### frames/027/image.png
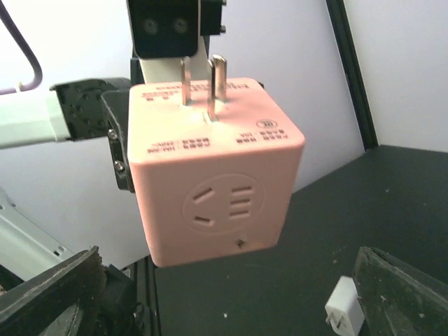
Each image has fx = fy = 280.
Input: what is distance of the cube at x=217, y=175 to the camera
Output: 9.2 centimetres
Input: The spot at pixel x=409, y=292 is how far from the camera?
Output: 6.7 centimetres
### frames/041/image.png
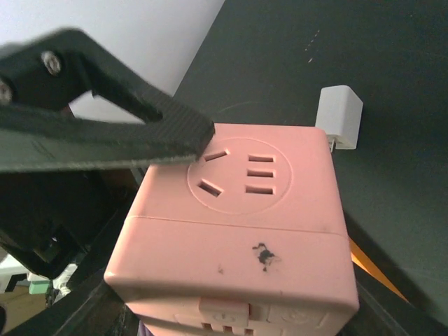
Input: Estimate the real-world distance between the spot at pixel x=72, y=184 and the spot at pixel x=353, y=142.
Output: 25.7 centimetres
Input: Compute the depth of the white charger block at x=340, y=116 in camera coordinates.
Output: 25.7 centimetres
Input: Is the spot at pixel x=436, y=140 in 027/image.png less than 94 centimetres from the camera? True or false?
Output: true
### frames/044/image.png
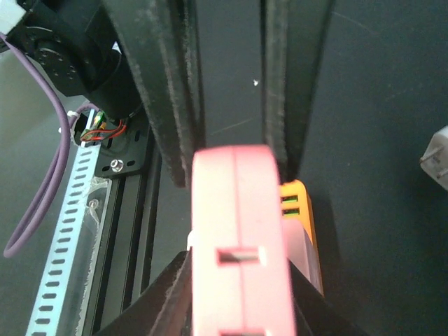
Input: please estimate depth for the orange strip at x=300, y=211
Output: 18.6 centimetres
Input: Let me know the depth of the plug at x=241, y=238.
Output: 5.1 centimetres
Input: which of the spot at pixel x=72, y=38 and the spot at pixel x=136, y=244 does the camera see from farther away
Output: the spot at pixel x=136, y=244
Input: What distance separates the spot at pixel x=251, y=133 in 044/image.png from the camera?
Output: 26.9 centimetres
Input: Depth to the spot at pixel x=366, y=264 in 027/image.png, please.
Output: 8.7 centimetres
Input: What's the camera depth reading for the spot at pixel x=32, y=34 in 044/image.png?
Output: 21.9 centimetres
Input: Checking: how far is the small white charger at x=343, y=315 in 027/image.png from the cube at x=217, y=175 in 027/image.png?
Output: 31.5 centimetres
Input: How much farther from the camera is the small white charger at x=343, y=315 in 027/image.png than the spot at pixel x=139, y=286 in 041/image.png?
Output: 24.7 centimetres
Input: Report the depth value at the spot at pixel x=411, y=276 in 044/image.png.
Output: 17.3 centimetres
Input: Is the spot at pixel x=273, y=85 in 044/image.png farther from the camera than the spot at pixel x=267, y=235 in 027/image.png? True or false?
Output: false
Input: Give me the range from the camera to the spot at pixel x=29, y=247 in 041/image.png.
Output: 11.6 centimetres
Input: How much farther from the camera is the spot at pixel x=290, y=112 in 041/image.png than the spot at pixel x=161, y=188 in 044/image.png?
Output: 7.7 centimetres
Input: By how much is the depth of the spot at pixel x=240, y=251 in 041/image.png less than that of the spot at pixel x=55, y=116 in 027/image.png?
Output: 19.8 centimetres
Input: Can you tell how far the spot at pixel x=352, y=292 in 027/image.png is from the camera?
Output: 33.0 centimetres
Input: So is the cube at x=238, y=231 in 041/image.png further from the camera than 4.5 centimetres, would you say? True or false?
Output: true
